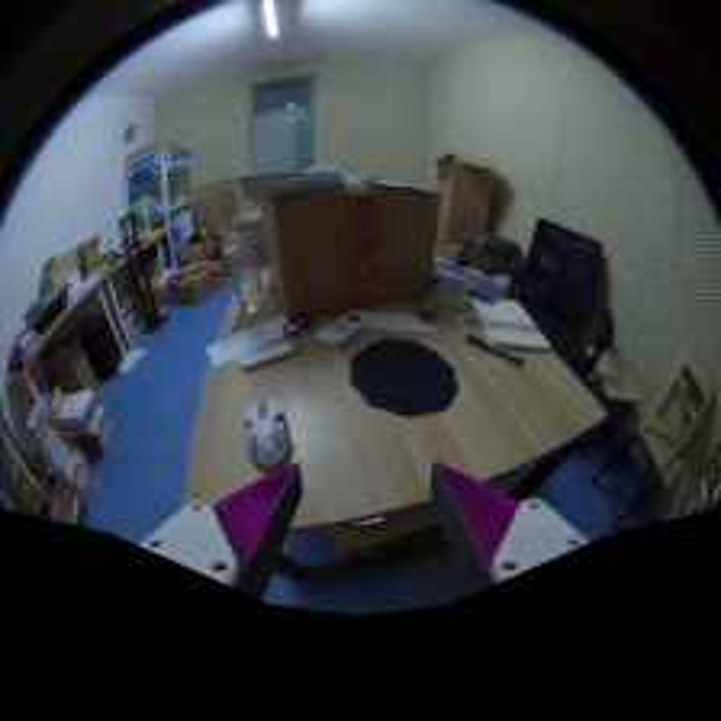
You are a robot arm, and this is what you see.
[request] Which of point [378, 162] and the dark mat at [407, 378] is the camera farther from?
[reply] point [378, 162]
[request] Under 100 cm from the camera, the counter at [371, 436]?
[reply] yes
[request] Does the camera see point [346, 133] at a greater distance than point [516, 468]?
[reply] yes
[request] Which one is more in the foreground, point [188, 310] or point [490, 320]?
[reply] point [490, 320]
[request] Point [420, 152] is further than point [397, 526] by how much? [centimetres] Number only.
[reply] 250.7
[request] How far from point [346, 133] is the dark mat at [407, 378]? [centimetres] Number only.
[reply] 375.9
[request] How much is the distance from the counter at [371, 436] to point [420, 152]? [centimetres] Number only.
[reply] 409.9
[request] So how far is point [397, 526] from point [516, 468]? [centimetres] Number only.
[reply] 34.3
